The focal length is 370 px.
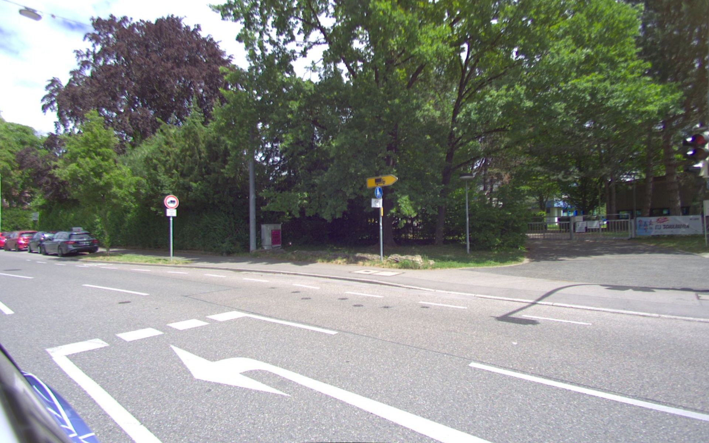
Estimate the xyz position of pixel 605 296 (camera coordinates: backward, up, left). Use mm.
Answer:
(-7605, -1538, -5302)

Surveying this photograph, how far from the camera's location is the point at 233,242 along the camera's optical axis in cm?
1854

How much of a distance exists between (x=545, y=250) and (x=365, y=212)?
30.2 ft

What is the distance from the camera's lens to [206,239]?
64.2 feet

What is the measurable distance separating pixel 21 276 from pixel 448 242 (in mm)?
19211

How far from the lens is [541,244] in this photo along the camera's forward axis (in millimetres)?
21340

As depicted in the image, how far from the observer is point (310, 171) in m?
22.2

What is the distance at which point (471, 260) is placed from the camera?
14.7 m

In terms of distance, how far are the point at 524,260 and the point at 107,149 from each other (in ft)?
66.9

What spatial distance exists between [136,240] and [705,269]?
28259 millimetres

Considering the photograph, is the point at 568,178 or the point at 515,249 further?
the point at 568,178

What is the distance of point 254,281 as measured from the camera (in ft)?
35.5

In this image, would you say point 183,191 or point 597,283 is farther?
point 183,191

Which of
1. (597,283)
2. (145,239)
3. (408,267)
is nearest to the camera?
(597,283)

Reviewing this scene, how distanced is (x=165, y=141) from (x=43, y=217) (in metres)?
24.9

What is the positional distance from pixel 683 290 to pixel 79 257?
24.3 meters

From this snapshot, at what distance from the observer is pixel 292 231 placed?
2163cm

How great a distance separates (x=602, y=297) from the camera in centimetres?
759

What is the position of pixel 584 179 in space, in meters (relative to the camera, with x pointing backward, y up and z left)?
(-35.41, 3.81, -22.58)

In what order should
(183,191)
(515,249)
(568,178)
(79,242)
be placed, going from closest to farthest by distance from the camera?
(515,249)
(183,191)
(79,242)
(568,178)

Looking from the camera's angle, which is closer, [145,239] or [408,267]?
[408,267]

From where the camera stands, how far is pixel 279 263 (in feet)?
48.9

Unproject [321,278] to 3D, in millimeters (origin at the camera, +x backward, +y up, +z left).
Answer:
(-11309, -1742, 841)
